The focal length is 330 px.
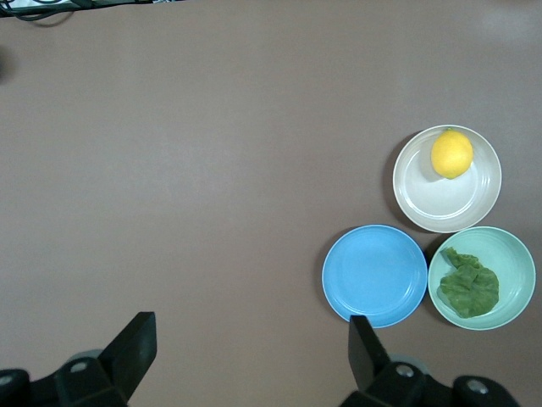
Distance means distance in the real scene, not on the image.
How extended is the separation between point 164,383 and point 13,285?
0.371 metres

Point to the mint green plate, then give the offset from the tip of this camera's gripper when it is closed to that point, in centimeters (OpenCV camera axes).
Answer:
(514, 254), offset (46.1, 2.7, 44.4)

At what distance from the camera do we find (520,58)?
1.976 feet

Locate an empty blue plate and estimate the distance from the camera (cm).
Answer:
(374, 276), 63.2 cm

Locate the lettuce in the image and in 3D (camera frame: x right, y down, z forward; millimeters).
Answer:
(468, 289), at (366, 154, 611)

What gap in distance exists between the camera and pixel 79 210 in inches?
25.80

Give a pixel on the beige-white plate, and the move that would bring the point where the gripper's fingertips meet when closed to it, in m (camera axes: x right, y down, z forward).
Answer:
[445,206], offset (0.332, -0.064, 0.448)

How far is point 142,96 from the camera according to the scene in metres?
0.636

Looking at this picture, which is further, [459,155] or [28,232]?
[28,232]

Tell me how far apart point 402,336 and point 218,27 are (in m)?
0.696

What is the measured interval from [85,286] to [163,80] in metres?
0.442

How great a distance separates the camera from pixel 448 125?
58.9cm

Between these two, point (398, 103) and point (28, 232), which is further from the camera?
point (28, 232)

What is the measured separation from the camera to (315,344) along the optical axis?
652 millimetres

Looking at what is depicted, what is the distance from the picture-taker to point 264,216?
0.640 m

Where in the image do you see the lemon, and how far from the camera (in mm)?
(452, 154), 554 mm

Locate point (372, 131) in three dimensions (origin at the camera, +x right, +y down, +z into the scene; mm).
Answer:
(187, -143, 622)

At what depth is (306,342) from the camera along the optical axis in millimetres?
652

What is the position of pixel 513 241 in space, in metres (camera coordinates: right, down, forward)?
(0.443, 0.063, 0.601)

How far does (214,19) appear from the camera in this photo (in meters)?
0.622

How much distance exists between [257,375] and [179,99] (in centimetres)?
56.9

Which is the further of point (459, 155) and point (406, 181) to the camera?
point (406, 181)
